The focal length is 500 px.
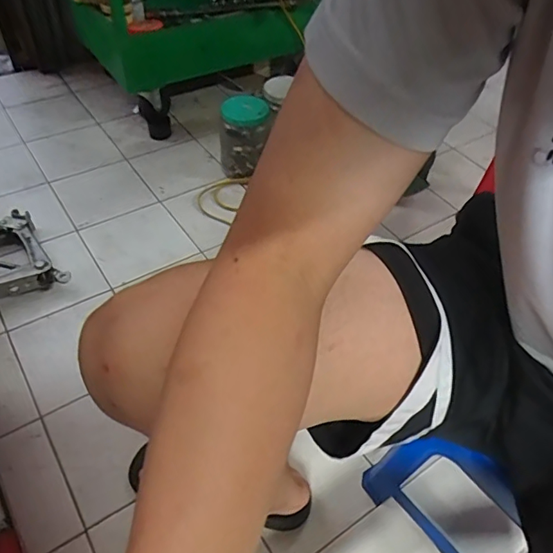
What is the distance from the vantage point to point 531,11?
199 millimetres

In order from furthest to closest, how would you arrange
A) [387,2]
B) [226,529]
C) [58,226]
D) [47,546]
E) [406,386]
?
[58,226]
[47,546]
[406,386]
[226,529]
[387,2]

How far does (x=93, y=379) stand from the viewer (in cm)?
31.2

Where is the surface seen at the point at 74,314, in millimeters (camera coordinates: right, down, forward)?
(-376, 70, 926)

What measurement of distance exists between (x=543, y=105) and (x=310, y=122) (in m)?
0.098

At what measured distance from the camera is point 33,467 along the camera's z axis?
0.735 metres

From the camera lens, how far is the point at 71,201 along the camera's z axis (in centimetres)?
110.8

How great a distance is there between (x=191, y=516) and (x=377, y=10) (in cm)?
23.7

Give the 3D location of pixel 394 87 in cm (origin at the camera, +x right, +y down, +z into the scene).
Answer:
(5.0, -8.0, 21.0)

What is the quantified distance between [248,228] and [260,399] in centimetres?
8.8

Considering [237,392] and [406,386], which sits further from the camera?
[406,386]

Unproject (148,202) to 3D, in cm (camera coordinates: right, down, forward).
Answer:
(-29.4, -17.0, 113.7)

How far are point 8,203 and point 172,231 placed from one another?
38.6 centimetres

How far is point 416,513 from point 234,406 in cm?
56.2

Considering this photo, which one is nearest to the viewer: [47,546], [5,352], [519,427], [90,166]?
[519,427]

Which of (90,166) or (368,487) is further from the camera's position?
(90,166)

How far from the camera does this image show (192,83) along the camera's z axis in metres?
1.342

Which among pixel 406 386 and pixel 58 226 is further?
pixel 58 226

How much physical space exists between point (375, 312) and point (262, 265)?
0.453 ft

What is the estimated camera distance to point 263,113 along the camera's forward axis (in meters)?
1.103

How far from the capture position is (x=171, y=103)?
1.350 m

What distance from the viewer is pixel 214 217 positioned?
1121mm

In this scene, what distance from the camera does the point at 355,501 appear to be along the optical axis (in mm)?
728
